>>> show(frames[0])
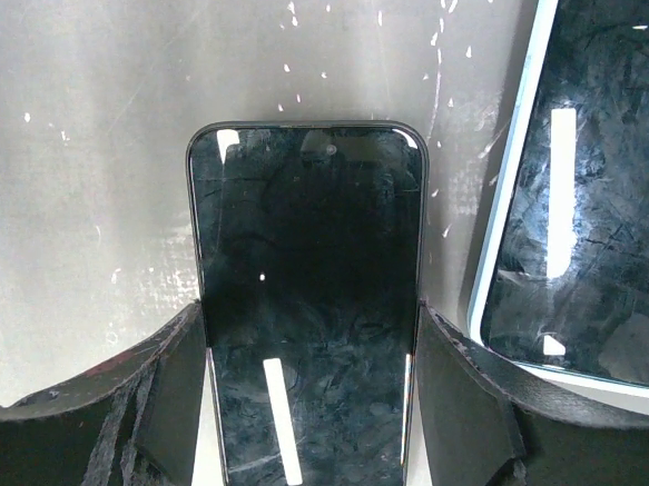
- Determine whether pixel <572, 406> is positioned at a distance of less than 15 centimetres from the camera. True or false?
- true
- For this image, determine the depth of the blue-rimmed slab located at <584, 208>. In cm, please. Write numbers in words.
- thirteen centimetres
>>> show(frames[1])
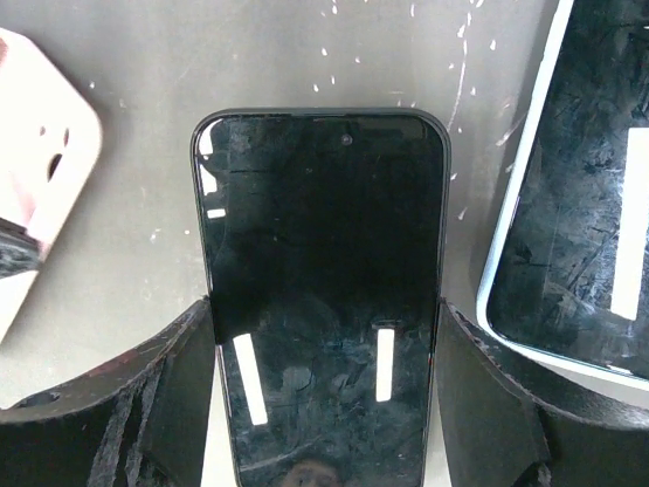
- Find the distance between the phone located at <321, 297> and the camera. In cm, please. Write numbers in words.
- fourteen centimetres
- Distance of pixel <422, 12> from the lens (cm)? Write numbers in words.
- fifteen centimetres
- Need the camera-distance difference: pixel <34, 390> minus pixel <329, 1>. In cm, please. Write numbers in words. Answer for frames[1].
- eight centimetres
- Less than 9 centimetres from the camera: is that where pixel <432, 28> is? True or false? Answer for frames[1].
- false
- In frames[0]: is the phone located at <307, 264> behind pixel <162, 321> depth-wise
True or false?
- false
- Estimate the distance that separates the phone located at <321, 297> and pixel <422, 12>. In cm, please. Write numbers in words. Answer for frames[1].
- ten centimetres
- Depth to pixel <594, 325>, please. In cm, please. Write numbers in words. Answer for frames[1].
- fourteen centimetres
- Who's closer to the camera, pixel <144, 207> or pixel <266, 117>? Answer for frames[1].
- pixel <266, 117>
